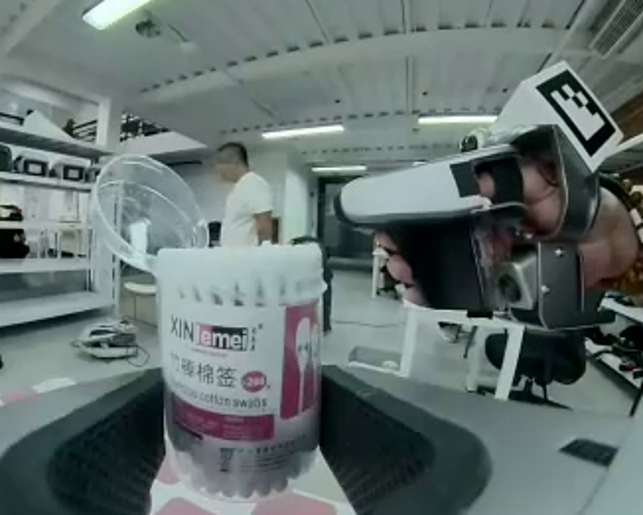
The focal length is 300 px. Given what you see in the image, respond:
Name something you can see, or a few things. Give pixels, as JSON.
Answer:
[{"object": "cotton swab container", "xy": [241, 364]}]

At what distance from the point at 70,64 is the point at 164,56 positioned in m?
1.153

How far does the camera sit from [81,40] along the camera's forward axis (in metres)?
1.826

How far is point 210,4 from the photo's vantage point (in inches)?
71.55

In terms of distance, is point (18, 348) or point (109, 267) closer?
point (18, 348)

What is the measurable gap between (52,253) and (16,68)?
12.268ft

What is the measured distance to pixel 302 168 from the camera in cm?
624.5

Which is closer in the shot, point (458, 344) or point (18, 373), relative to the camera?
point (18, 373)

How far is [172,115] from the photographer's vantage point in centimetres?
390.1

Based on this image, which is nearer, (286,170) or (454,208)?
(454,208)

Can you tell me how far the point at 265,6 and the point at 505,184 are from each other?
2.731 meters

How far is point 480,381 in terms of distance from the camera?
2138 mm

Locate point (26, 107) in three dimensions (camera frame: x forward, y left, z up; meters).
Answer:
(4.920, 7.783, 4.066)

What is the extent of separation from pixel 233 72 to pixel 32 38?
2198mm

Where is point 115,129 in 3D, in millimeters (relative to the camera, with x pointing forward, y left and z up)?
(2880, 2482, 1591)

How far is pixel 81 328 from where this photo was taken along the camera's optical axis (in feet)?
7.312

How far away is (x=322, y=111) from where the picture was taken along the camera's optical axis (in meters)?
4.309

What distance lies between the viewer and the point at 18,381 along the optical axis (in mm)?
1221
